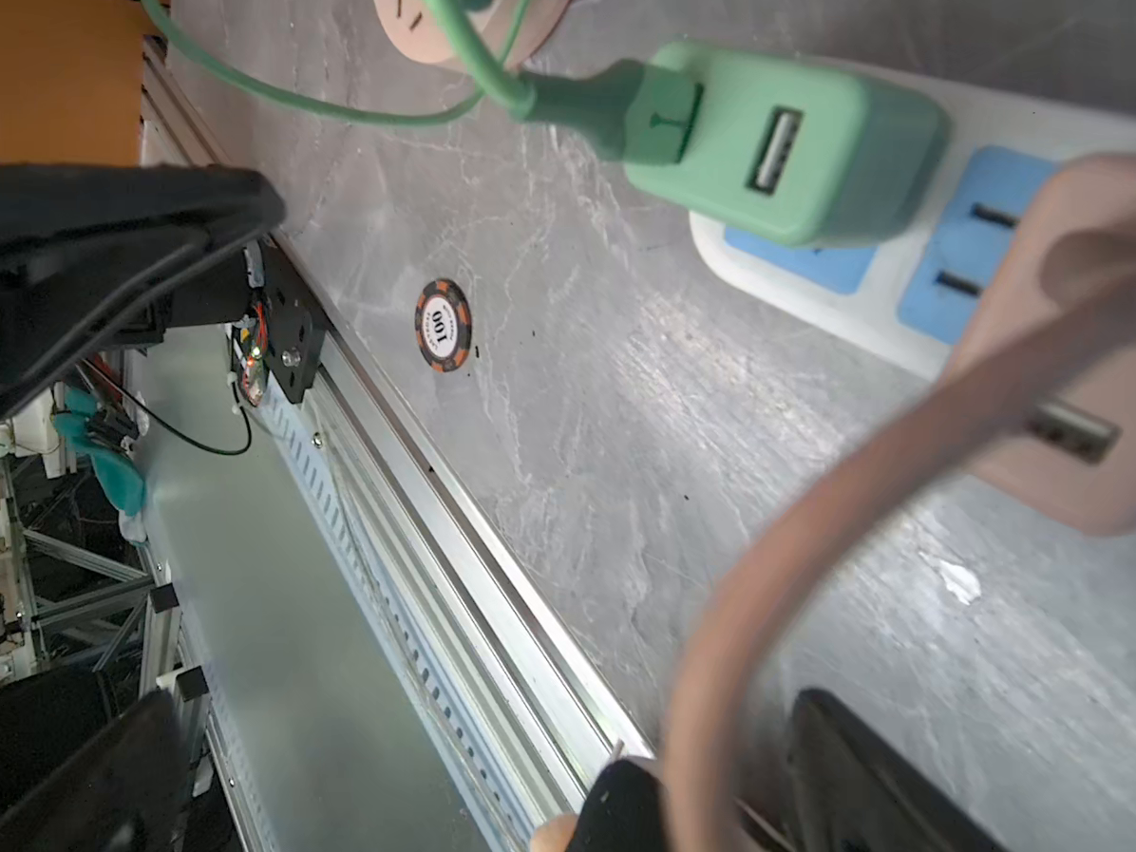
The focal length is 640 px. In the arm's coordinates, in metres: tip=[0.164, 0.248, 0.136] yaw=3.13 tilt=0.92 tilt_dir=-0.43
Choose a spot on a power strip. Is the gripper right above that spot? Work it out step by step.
Power strip: pixel (933, 274)
Spot straight below the gripper: (828, 507)
Offset right in the picture ≈ 0.027 m
Offset up in the picture ≈ 0.060 m
Picture right, in the arm's axes = (cos(yaw), sin(yaw)) = (cos(3.13), sin(3.13)) = (-1.000, 0.012)
Picture up, in the arm's axes = (-sin(yaw), cos(yaw)) = (-0.012, -1.000)
Move = offset right × picture right + offset up × picture up = 0.027 × (-1.000, 0.012) + 0.060 × (-0.012, -1.000) = (-0.028, -0.060) m
Target = tip + move = (0.164, 0.248) + (-0.028, -0.060) = (0.136, 0.188) m
Length of the move = √((-0.028)² + (-0.060)²) = 0.066 m
Lined up (within 0.02 m)? 0.066 ≥ 0.02, so no
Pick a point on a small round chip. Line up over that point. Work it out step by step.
Small round chip: pixel (444, 317)
Spot straight below the gripper: (828, 507)
Offset right in the picture ≈ -0.167 m
Offset up in the picture ≈ 0.038 m
Picture right, in the arm's axes = (cos(yaw), sin(yaw)) = (cos(3.13), sin(3.13)) = (-1.000, 0.012)
Picture up, in the arm's axes = (-sin(yaw), cos(yaw)) = (-0.012, -1.000)
Move = offset right × picture right + offset up × picture up = -0.167 × (-1.000, 0.012) + 0.038 × (-0.012, -1.000) = (0.167, -0.040) m
Target = tip + move = (0.164, 0.248) + (0.167, -0.040) = (0.331, 0.208) m
Length of the move = √(0.167² + (-0.040)²) = 0.172 m
Lined up before the move (within 0.02 m)? 0.172 ≥ 0.02, so no
